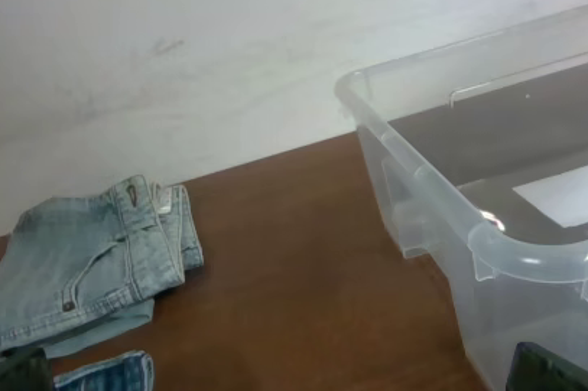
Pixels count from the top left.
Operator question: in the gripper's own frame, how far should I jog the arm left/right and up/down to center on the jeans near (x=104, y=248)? 18.1 centimeters to the left, 17.5 centimeters down
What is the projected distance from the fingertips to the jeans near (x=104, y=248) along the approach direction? 33.2 centimeters
